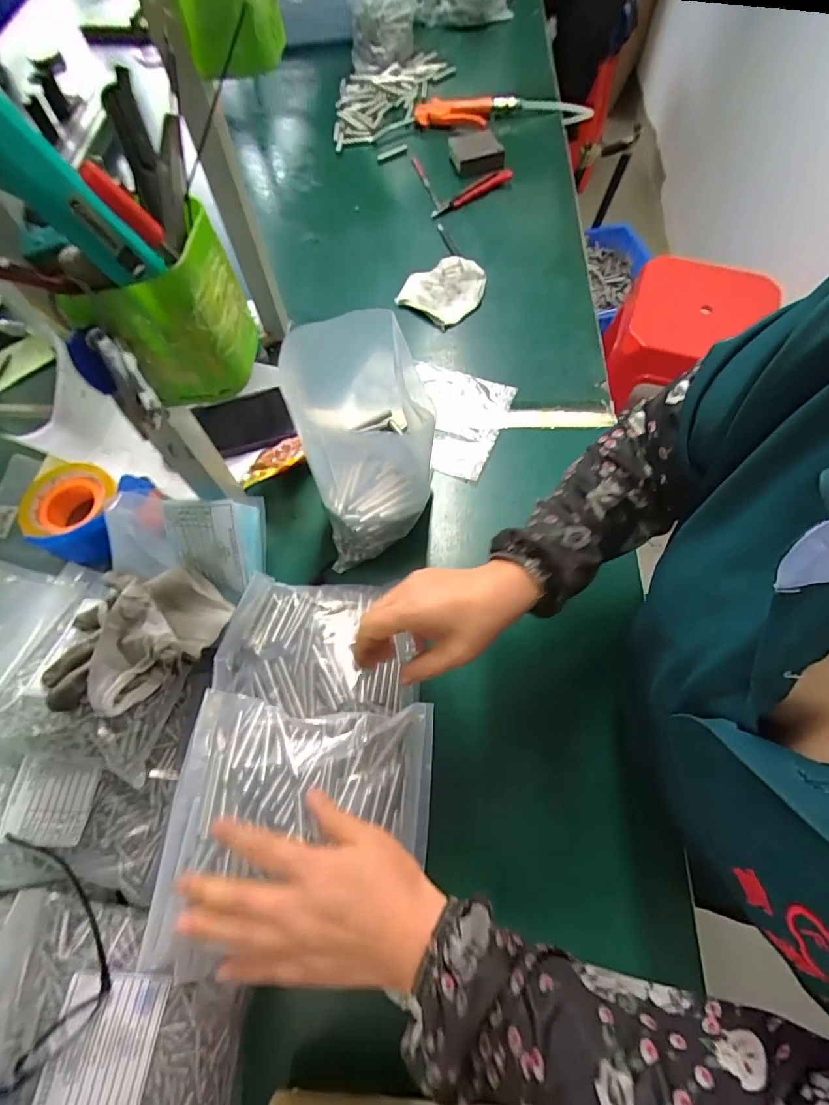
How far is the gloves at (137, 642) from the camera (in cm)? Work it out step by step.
Edge pixels: (179, 567), (69, 711)
Actual span ≈ 16.6 cm
Span in the image = √((179 − 69)² + (711 − 567)²) = 181 px
Focal length ≈ 460 px
Depth = focal length × actual span ÷ span in the image = 460 × 16.6 ÷ 181 = 42.2 cm
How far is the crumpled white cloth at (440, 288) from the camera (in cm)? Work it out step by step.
Edge pixels: (411, 273), (478, 307)
Actual span ≈ 10.7 cm
Span in the image = √((478 − 411)² + (307 − 273)²) = 75 px
Depth = focal length × actual span ÷ span in the image = 460 × 10.7 ÷ 75 = 65.6 cm
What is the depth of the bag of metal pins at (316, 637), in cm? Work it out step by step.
Edge pixels: (212, 669), (418, 690)
Actual span ≈ 19.6 cm
Span in the image = √((418 − 212)² + (690 − 669)²) = 207 px
Depth = focal length × actual span ÷ span in the image = 460 × 19.6 ÷ 207 = 43.6 cm
